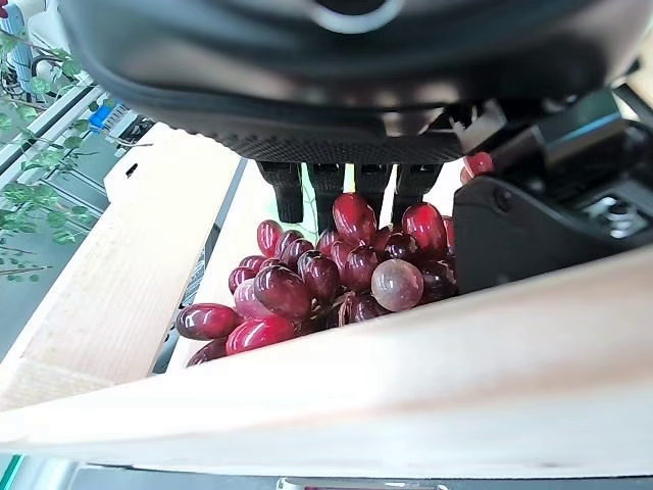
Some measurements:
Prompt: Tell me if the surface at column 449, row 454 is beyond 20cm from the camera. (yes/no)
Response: no

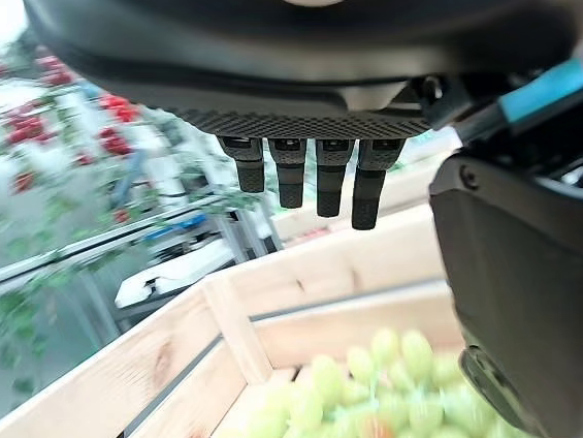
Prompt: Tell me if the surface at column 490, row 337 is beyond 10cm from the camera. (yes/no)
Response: no

